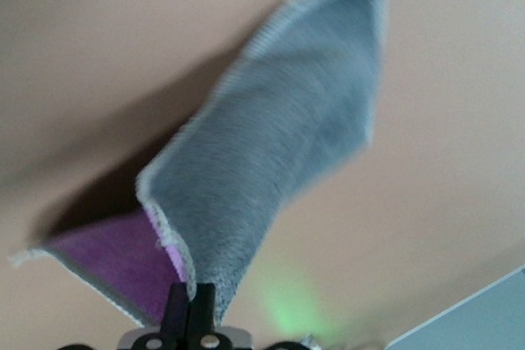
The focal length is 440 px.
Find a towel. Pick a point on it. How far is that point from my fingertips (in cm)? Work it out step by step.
Where the fingertips would meet: at (193, 304), depth ≈ 16.4 cm
Towel: at (289, 113), depth ≈ 26.0 cm
Forward = object depth − fingertip depth = 26.0 − 16.4 = 9.6 cm
Right of the fingertips ≈ 5.0 cm
Down from the fingertips ≈ -7.8 cm
Distance = √(forward² + right² + down²) = √(9.6² + 5.0² + (-7.8)²) = 13.3 cm
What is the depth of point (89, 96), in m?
0.242
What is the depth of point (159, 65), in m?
0.245
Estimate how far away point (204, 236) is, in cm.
17.7
